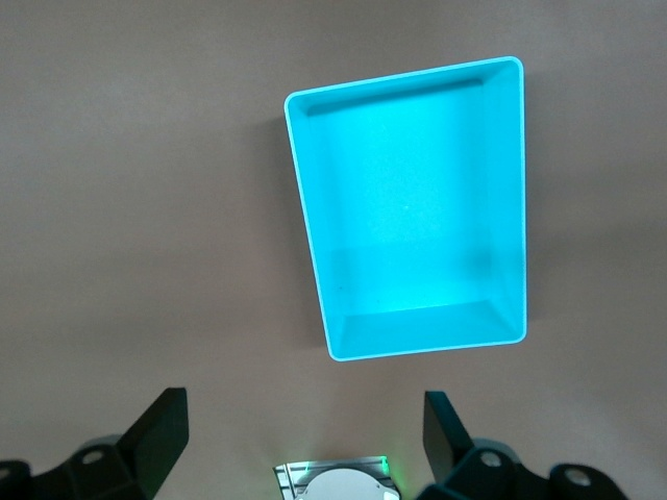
Tell me the distance from the viewpoint to pixel (423, 456). [m] Reply in plain English.
=> About 0.669 metres from the camera.
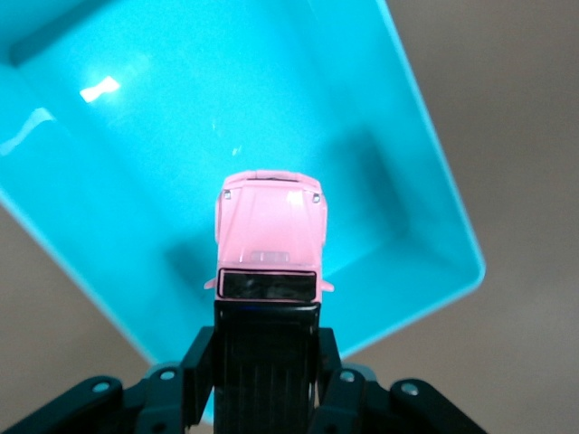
Tell me the distance from the viewpoint to pixel (42, 178). [m] Reply in plain English.
=> About 0.230 metres from the camera.
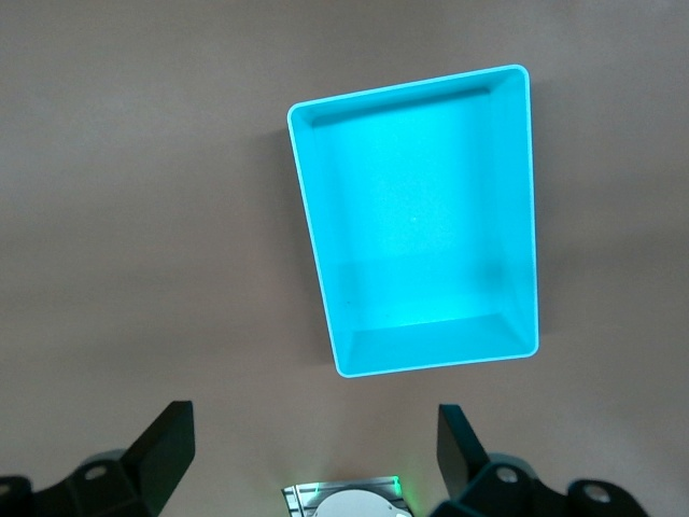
Tell me the distance from the viewpoint to pixel (287, 256). [m] Reply in plain English.
=> About 0.570 metres from the camera.
